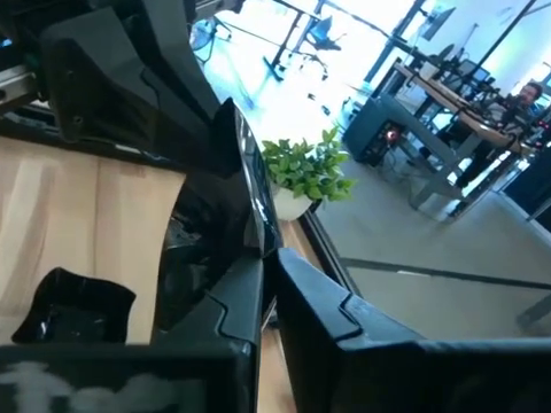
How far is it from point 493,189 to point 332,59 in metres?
2.294

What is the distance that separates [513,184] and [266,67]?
9.661ft

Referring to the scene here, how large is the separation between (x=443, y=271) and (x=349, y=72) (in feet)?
8.487

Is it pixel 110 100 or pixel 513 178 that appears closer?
pixel 110 100

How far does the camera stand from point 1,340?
0.302 m

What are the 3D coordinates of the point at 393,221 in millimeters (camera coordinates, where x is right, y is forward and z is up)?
(890, 2964, -118)

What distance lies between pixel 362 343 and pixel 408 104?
3984 millimetres

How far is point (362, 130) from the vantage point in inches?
141.71

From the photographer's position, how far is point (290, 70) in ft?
14.561

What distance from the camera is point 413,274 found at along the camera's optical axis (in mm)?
2512

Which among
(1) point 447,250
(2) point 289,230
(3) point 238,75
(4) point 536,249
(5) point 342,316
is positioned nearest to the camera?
(5) point 342,316

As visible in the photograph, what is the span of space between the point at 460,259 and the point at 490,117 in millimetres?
1265

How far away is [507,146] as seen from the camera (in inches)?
125.53

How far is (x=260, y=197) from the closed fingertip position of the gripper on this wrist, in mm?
26

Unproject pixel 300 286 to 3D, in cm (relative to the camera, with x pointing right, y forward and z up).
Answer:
(0.5, 8.0, -1.7)

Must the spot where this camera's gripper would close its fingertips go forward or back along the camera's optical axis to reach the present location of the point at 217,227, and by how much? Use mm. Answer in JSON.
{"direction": "forward", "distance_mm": 28}

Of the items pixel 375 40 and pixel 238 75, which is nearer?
pixel 238 75

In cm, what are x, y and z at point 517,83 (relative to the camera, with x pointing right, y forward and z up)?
(232.8, 383.4, 119.6)

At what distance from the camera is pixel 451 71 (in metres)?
3.589

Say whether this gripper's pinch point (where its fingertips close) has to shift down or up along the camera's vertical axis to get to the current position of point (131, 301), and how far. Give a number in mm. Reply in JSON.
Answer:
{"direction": "down", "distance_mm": 75}

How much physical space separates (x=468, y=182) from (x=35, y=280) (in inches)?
145.14

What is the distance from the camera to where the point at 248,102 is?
10.664 ft

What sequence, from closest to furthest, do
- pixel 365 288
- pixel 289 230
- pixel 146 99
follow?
pixel 146 99 → pixel 289 230 → pixel 365 288

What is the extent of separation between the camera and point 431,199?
3.435 m

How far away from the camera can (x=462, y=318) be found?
2.378 metres

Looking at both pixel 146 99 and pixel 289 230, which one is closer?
pixel 146 99

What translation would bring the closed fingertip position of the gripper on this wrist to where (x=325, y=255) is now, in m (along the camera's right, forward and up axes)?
(0.079, 0.510, -0.061)
